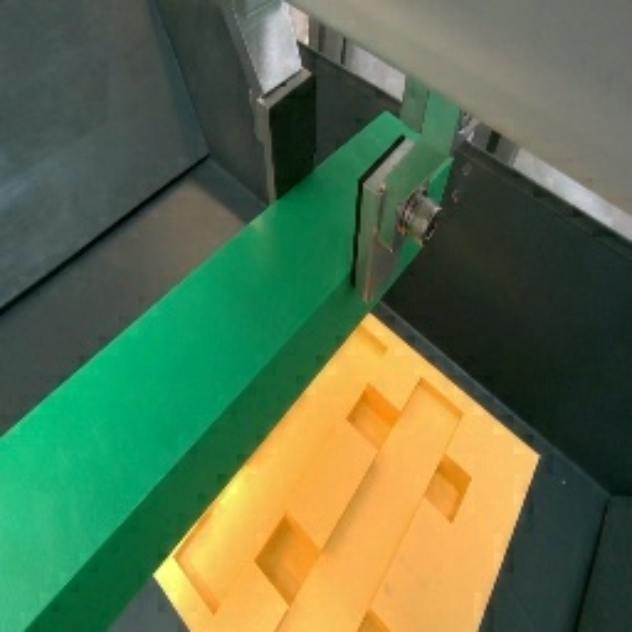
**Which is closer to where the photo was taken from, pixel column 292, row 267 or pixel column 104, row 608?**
pixel column 104, row 608

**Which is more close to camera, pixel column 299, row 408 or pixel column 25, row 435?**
pixel column 25, row 435

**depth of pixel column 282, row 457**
about 29.5 cm

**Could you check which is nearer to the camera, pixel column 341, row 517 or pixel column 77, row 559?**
pixel column 77, row 559

